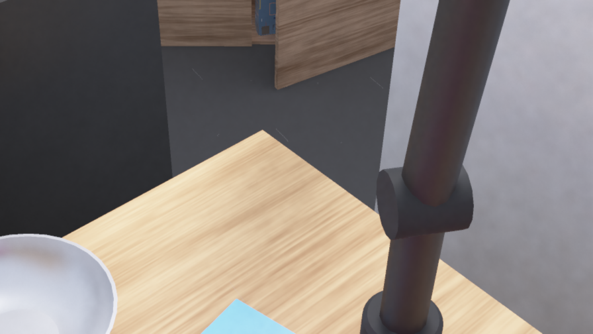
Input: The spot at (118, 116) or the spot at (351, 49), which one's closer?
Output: the spot at (118, 116)
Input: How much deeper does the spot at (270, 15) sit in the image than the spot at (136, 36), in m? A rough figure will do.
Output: 1.25 m
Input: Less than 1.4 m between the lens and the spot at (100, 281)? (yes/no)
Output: yes
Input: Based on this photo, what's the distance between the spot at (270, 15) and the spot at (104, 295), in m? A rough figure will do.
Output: 1.63 m
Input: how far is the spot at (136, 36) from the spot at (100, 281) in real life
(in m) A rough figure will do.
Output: 0.39 m
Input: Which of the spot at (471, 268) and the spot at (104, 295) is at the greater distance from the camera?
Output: the spot at (471, 268)
